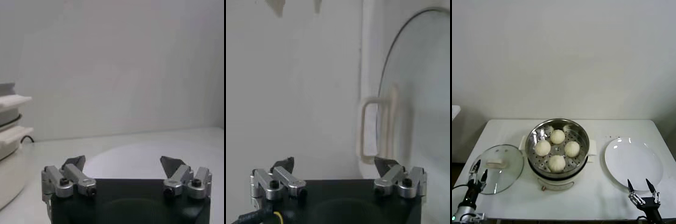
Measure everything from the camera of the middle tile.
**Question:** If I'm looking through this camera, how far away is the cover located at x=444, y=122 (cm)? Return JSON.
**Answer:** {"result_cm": 20.9}

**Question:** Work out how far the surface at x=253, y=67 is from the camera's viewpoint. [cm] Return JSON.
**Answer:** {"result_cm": 59.5}

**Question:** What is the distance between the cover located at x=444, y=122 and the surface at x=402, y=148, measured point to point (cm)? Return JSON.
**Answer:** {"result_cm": 10.7}

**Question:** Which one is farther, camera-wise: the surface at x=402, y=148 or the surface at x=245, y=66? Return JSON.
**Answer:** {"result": "surface at x=245, y=66"}

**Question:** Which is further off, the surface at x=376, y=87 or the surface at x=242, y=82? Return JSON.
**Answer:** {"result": "surface at x=242, y=82"}

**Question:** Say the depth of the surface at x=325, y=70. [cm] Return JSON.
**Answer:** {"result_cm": 61.4}

